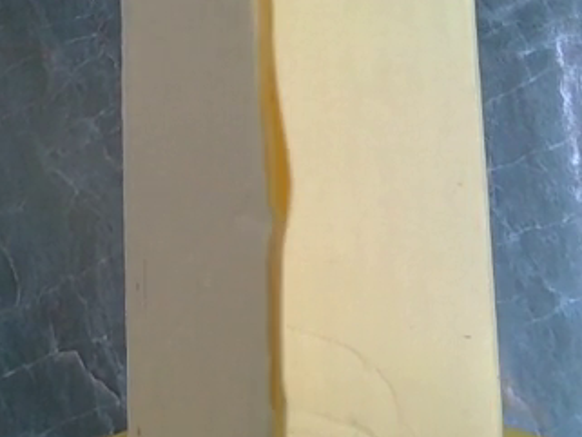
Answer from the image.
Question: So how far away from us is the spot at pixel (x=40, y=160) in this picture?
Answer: roughly 7.1 inches

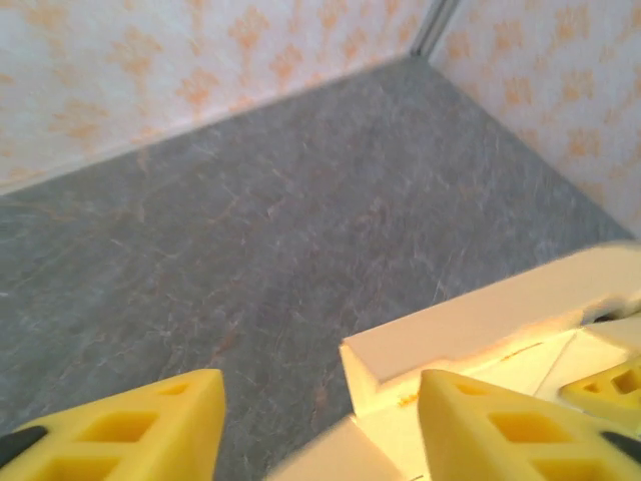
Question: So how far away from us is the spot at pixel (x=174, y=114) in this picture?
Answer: roughly 19.4 inches

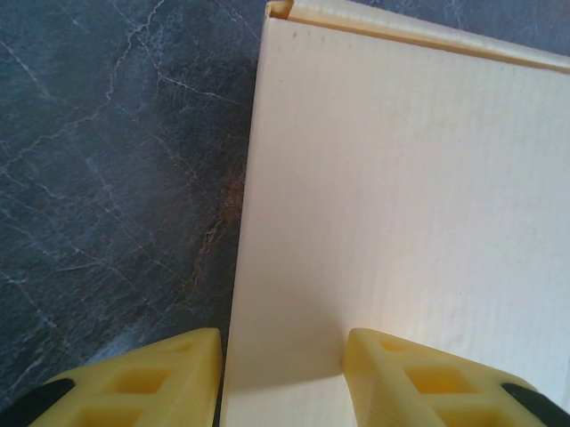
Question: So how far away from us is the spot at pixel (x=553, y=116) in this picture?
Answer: roughly 3.9 inches

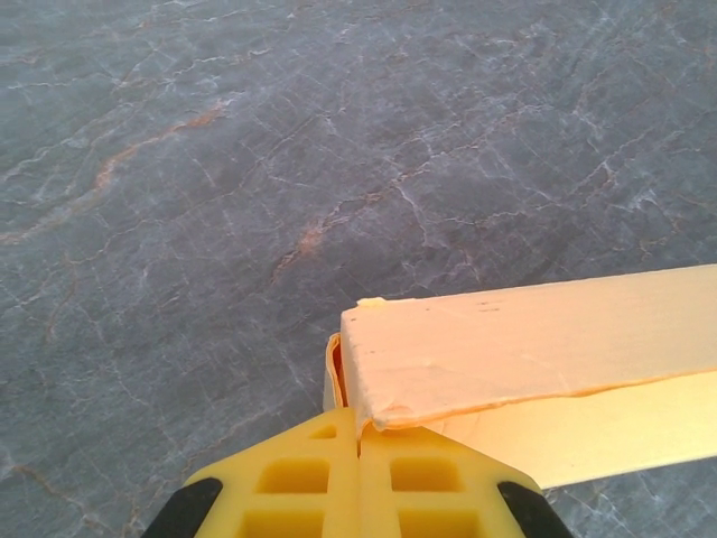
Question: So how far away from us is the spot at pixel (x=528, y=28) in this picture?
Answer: roughly 13.0 inches

